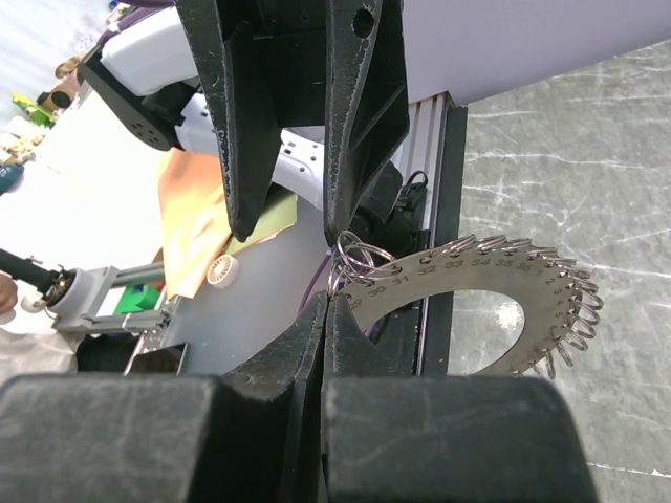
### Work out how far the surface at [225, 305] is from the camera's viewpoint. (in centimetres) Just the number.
70.5

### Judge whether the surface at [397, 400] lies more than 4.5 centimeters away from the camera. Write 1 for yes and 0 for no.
0

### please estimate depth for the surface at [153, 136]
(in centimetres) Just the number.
46.7

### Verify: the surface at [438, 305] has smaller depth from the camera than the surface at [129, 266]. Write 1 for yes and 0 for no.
1

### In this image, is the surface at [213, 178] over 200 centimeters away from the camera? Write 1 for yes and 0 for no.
0

